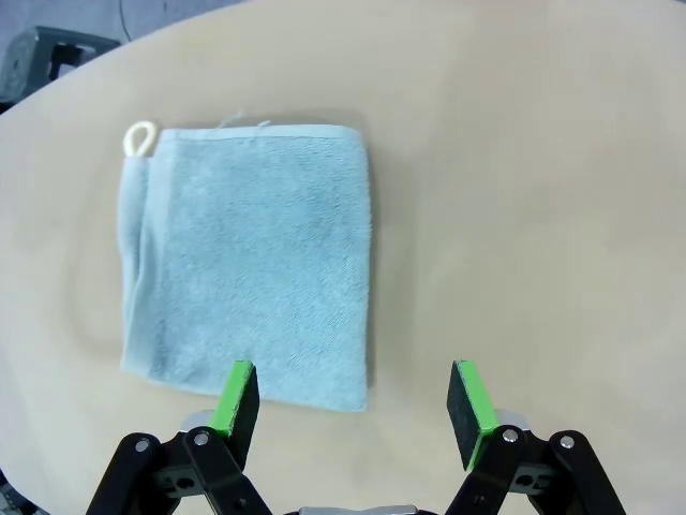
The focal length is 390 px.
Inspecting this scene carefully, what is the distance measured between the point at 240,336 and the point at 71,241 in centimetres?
19.3

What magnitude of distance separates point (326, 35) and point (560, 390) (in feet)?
0.917

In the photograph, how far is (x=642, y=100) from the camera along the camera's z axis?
0.594 ft

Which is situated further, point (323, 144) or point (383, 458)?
point (383, 458)

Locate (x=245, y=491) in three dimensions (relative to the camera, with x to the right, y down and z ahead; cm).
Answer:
(-2.5, 5.6, 8.3)

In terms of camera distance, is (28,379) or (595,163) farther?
(28,379)

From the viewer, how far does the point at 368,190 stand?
0.751 ft

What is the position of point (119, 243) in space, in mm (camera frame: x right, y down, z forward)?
(-180, -20, 273)

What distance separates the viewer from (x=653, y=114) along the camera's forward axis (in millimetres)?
181

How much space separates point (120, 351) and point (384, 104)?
29.3cm

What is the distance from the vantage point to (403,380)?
0.247 m

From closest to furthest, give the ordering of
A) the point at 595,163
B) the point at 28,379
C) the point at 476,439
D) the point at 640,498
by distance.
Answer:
the point at 476,439
the point at 595,163
the point at 640,498
the point at 28,379

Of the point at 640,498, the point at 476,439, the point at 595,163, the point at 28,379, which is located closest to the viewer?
the point at 476,439

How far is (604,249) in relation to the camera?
20.5 cm

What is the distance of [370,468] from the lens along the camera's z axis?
0.872 ft

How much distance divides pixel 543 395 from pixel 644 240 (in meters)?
0.123

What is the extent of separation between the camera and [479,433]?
10.1 cm

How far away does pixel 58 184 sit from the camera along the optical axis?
0.939 feet

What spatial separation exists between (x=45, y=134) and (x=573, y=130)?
1.458 feet

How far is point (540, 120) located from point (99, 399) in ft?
1.458

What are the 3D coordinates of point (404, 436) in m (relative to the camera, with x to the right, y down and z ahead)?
(0.042, 0.119, 0.255)

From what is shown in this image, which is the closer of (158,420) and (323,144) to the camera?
(323,144)

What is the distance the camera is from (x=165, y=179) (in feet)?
0.844
